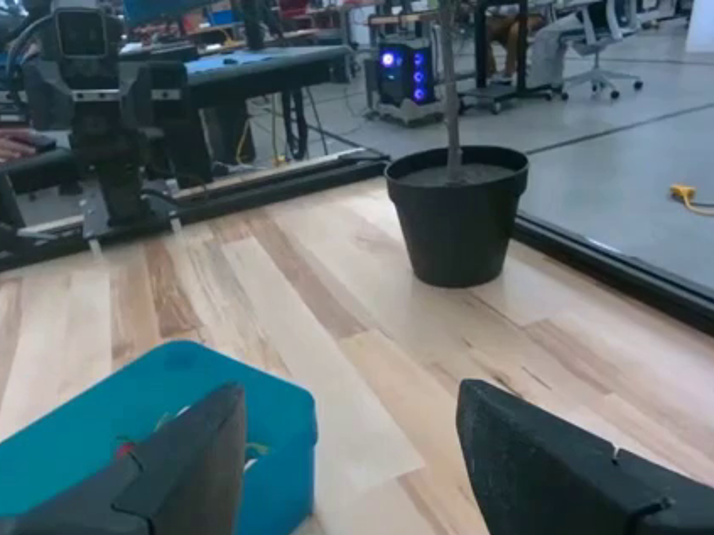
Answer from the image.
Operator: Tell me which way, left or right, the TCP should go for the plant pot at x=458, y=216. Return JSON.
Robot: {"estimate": "right"}
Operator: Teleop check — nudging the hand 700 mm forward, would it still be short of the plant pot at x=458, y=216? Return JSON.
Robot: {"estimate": false}
